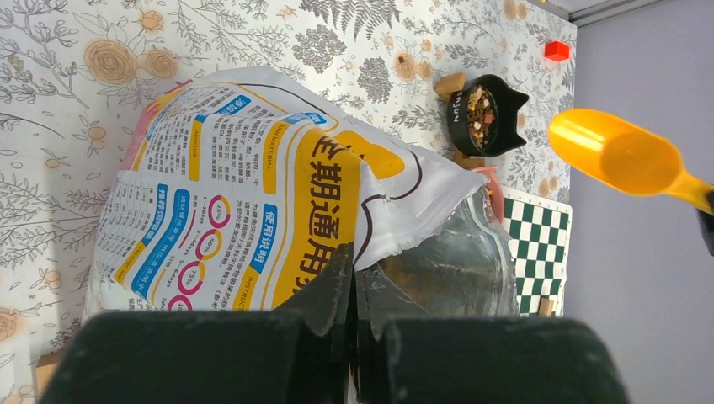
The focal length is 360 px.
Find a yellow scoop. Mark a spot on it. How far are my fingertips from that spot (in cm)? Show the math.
Where the fingertips would meet: pixel (353, 251), depth ≈ 14.9 cm
Yellow scoop: pixel (628, 157), depth ≈ 34.6 cm
Forward = object depth - fingertip depth = 34.6 - 14.9 = 19.7 cm
Right of the fingertips ≈ 26.3 cm
Down from the fingertips ≈ -6.5 cm
Total distance = √(forward² + right² + down²) = √(19.7² + 26.3² + (-6.5)²) = 33.5 cm
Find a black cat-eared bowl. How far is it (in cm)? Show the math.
Pixel: (504, 139)
Edges: (484, 156), (490, 74)
Size in pixels = √((490 - 484)² + (156 - 74)²) = 82 px
Actual size ≈ 12.6 cm
Distance = focal length × actual size / size in pixels = 360 × 12.6 / 82 = 55.3 cm
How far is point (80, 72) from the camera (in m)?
0.32
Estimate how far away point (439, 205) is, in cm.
17.3
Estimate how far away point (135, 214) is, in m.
0.25
